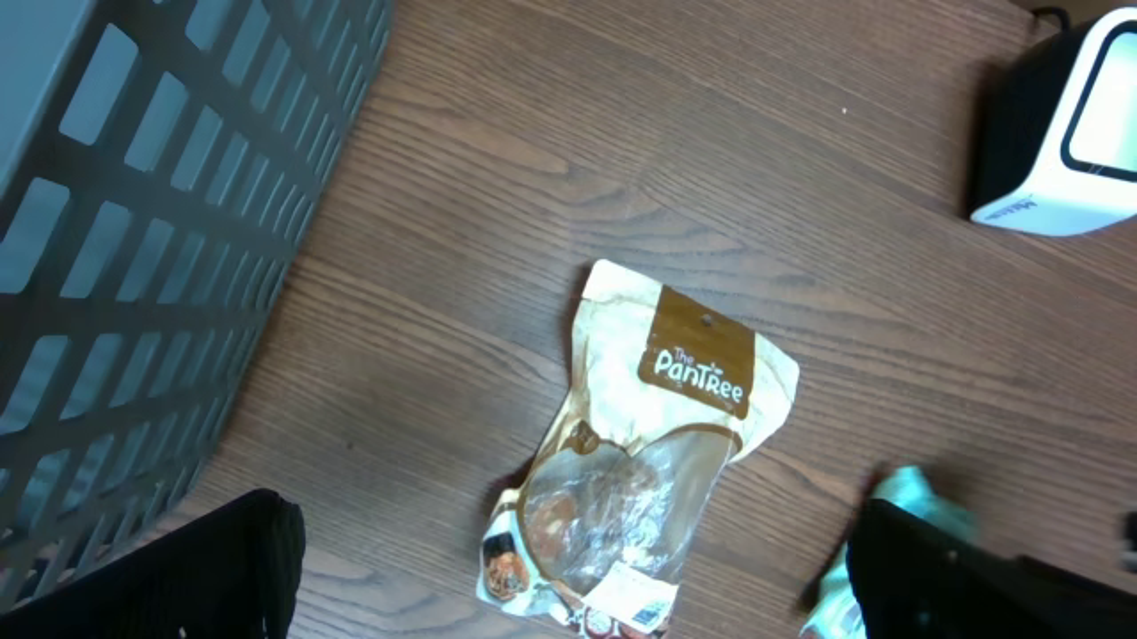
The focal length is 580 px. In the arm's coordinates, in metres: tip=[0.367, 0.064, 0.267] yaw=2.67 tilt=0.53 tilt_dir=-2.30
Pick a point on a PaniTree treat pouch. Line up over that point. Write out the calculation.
PaniTree treat pouch: at (684, 382)
Going straight down, the gripper lands at: (505, 395)
Offset right in the image ≈ 0.100 m
Offset up in the image ≈ 0.012 m
Image right, in the arm's axes = (cos(yaw), sin(yaw)) = (cos(2.67), sin(2.67)) = (-0.891, 0.454)
Image up, in the arm's axes = (-sin(yaw), cos(yaw)) = (-0.454, -0.891)
Move = offset right * image right + offset up * image up = 0.100 * (-0.891, 0.454) + 0.012 * (-0.454, -0.891) = (-0.095, 0.035) m
Target = tip + move = (0.367, 0.064) + (-0.095, 0.035) = (0.272, 0.099) m
Length of the move = sqrt((-0.095)^2 + 0.035^2) = 0.101 m
Already lined up (within 0.02 m)? 0.101 >= 0.02, so no
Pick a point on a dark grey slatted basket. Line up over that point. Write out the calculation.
Dark grey slatted basket: at (180, 109)
Going straight down, the gripper lands at: (505, 395)
Offset right in the image ≈ -0.102 m
Offset up in the image ≈ 0.097 m
Image right, in the arm's axes = (cos(yaw), sin(yaw)) = (cos(2.67), sin(2.67)) = (-0.891, 0.454)
Image up, in the arm's axes = (-sin(yaw), cos(yaw)) = (-0.454, -0.891)
Move = offset right * image right + offset up * image up = -0.102 * (-0.891, 0.454) + 0.097 * (-0.454, -0.891) = (0.047, -0.133) m
Target = tip + move = (0.367, 0.064) + (0.047, -0.133) = (0.414, -0.069) m
Length of the move = sqrt(0.047^2 + (-0.133)^2) = 0.141 m
Already lined up (within 0.02 m)? 0.141 >= 0.02, so no
